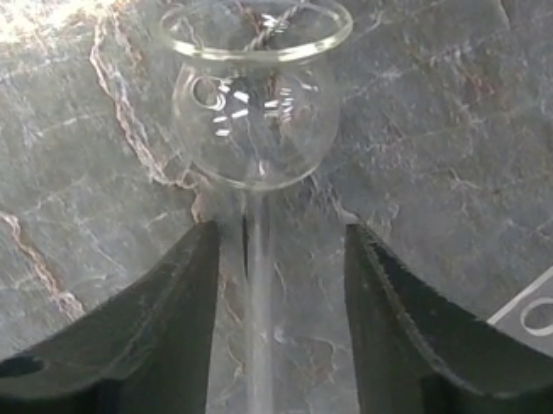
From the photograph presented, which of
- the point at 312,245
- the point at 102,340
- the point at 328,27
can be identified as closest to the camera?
the point at 102,340

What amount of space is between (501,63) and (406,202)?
1.48 inches

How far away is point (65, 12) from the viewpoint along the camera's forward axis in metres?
0.13

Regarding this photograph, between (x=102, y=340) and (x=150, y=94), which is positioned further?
(x=150, y=94)

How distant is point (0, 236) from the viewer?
15.3 centimetres

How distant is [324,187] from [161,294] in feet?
0.19

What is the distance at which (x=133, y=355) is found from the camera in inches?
3.16

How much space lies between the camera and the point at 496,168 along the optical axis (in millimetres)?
149

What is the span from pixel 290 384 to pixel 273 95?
3.20 inches

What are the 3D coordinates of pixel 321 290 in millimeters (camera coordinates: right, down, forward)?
(11, 20, 164)

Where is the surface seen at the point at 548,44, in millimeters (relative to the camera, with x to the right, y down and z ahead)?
(57, -34, 135)

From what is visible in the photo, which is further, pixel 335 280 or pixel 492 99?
pixel 335 280

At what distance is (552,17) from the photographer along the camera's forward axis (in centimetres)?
13.2

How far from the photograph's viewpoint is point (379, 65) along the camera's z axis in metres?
0.14

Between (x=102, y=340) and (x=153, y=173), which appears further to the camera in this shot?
(x=153, y=173)

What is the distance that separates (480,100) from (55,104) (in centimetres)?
9.0

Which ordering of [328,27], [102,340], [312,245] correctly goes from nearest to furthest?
[102,340] → [328,27] → [312,245]

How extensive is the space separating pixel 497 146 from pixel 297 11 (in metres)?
0.05

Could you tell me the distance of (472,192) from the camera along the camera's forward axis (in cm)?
15.2

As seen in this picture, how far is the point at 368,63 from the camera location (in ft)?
0.44

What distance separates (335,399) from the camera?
18.2 centimetres

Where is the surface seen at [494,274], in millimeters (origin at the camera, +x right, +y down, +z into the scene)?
(53, 16, 163)
